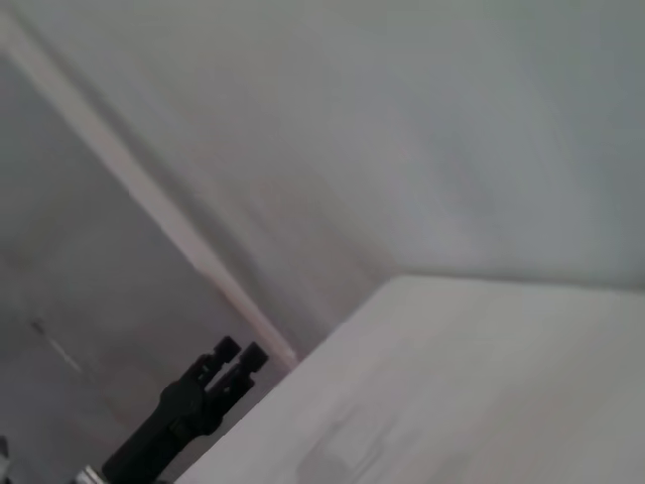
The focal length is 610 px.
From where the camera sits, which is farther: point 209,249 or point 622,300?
point 209,249

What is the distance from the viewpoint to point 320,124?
0.739 metres

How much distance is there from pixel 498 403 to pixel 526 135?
0.733 ft

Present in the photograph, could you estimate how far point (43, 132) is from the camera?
4.641 ft

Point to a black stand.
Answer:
(186, 408)

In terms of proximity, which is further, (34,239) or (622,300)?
(34,239)

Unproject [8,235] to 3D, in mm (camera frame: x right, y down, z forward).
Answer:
(-746, -19, 1434)

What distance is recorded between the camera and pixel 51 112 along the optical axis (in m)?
1.414

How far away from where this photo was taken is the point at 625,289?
534mm

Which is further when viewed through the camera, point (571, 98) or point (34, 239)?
point (34, 239)

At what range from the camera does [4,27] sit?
1328 mm

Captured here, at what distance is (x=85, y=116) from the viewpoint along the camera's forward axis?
1390 millimetres

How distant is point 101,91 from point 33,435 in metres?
0.843

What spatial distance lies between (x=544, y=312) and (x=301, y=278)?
621 millimetres

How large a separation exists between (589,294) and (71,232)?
4.106 ft

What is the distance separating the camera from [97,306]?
59.59 inches

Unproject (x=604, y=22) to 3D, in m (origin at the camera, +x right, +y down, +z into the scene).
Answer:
(0.173, -0.139, 0.389)

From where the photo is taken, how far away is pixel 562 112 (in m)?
0.462
